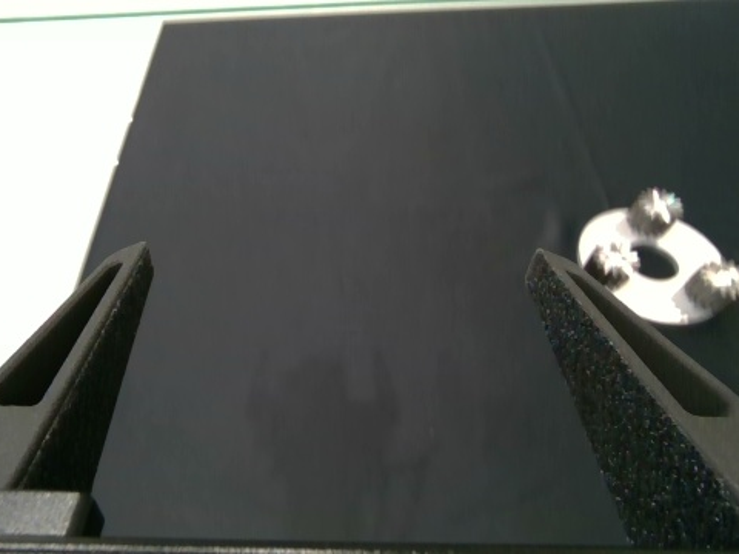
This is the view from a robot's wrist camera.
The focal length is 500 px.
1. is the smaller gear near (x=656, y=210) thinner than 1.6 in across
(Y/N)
N.
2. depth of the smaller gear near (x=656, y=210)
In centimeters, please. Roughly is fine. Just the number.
52
